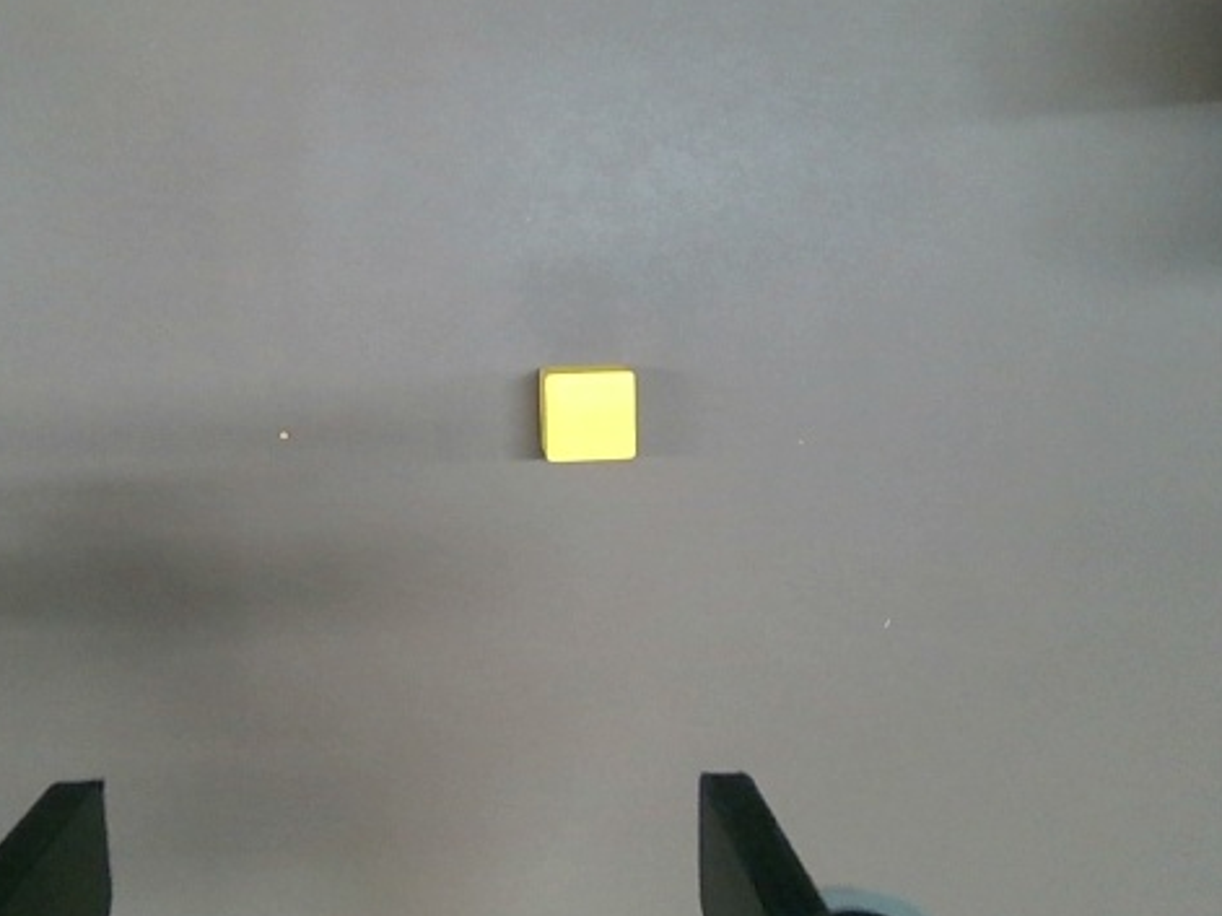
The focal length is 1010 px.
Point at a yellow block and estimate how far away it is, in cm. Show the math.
Pixel: (587, 400)
Edges: (540, 413), (634, 413)
Span in the image = 634 - 540 = 94 px
Real span ≈ 5.2 cm
Depth = focal length × real span / span in the image = 1010 × 5.2 / 94 = 55.9 cm
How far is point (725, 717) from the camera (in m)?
0.634
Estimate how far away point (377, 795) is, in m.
0.644
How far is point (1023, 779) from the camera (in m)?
0.640
